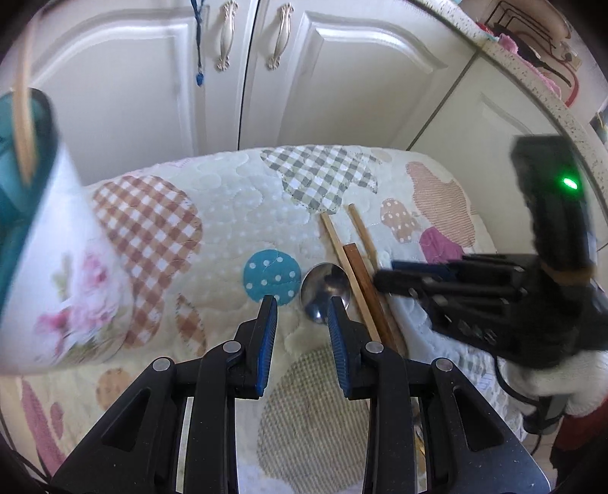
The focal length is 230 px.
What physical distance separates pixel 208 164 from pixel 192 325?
0.455 feet

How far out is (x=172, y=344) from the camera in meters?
0.125

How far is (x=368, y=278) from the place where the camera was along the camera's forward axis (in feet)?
0.574

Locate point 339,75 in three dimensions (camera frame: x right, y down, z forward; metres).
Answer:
(0.065, -0.288, 0.308)

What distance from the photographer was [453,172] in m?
0.447

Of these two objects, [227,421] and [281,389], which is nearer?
[227,421]

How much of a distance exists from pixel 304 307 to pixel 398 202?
0.505 ft

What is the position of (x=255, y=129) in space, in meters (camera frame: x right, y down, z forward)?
(-0.080, -0.213, 0.378)

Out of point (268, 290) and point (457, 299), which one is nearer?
point (457, 299)

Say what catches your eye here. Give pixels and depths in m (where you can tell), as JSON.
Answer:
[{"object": "spoon", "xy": [323, 285], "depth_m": 0.150}, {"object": "blue cord", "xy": [200, 45]}, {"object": "brown stick", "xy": [364, 281], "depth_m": 0.173}]

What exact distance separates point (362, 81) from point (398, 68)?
0.078 m

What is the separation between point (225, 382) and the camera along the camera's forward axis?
6.1 centimetres

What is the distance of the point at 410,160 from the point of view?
0.273m

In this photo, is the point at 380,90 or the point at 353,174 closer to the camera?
the point at 353,174

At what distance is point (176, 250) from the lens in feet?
0.500

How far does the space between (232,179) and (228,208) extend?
0.030m

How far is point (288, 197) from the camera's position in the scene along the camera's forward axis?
0.195 meters

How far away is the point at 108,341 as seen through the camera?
0.093 meters
